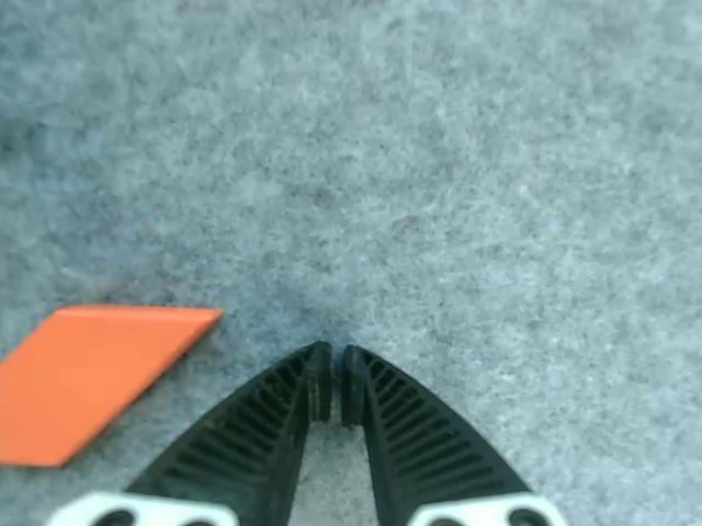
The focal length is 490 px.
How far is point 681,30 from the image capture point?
112 millimetres

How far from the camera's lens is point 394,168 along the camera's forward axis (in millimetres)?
113

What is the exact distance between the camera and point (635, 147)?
0.114 meters

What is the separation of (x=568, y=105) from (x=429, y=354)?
0.065 meters

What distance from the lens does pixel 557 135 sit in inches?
4.46

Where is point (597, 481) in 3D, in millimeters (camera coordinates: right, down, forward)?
(55, 52, 117)

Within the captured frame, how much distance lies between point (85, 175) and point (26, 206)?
1.5cm

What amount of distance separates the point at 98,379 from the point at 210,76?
0.231 feet

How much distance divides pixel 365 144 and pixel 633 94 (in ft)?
0.203

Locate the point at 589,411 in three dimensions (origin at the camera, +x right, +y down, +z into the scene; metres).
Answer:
(0.053, 0.035, 0.116)

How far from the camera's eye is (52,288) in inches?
4.44

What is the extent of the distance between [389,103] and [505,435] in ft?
0.268

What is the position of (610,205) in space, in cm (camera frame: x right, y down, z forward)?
(5.7, -1.3, 11.4)

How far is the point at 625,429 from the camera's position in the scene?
0.381 feet

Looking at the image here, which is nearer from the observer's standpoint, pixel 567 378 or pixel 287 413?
pixel 287 413

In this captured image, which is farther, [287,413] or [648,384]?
[648,384]

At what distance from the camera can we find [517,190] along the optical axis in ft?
0.373

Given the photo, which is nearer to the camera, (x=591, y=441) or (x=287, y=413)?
(x=287, y=413)

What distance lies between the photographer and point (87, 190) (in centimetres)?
11.2

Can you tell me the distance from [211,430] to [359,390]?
3.1cm

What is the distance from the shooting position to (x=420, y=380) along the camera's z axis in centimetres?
11.7
